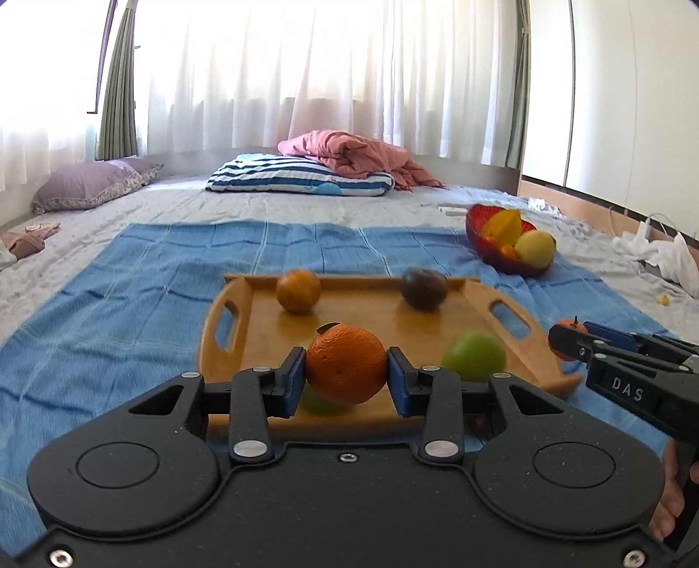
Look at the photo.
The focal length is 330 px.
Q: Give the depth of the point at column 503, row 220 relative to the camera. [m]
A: 0.624 m
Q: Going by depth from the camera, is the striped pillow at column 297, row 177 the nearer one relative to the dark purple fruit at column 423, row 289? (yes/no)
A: no
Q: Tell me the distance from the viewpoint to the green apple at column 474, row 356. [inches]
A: 10.0 in
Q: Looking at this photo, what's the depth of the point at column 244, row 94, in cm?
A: 143.1 cm
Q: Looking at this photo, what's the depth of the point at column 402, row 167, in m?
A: 1.554 m
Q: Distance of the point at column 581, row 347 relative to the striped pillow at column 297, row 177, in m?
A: 1.091 m
